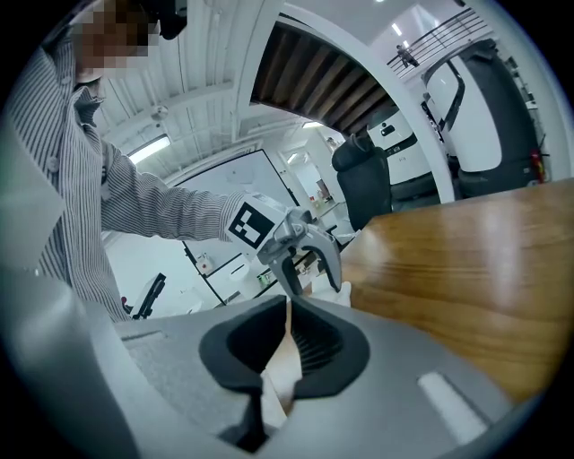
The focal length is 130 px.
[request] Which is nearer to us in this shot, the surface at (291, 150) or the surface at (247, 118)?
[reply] Between the surface at (291, 150) and the surface at (247, 118), the one closer to the camera is the surface at (247, 118).
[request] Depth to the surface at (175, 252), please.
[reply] Relative to the camera, the surface at (175, 252) sits at a depth of 2.20 meters.
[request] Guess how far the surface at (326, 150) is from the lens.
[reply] The distance from the camera to the surface at (326, 150) comes out to 3.06 meters.
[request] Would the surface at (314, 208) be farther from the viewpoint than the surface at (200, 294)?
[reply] yes
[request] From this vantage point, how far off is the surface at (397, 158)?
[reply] The z-distance from the camera to the surface at (397, 158) is 1.19 meters.
